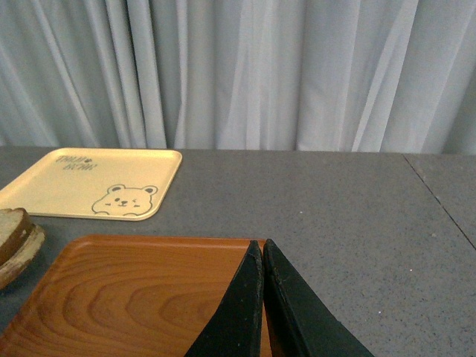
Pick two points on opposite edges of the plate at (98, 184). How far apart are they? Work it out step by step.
Real size ≈ 31.4 cm
Edge pixels: (12, 181), (169, 185)
Size in pixels = √((169 − 12)² + (185 − 181)²) = 157 px
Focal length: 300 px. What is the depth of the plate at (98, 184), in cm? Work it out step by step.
Distance from the camera = focal length × real size ÷ size in pixels = 300 × 31.4 ÷ 157 = 60.0 cm
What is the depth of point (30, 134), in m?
0.717
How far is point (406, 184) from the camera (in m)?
0.572
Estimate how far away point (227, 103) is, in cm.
63.3
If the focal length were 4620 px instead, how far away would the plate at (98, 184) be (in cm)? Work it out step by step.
Distance from the camera = focal length × real size ÷ size in pixels = 4620 × 31.4 ÷ 157 = 924.0 cm
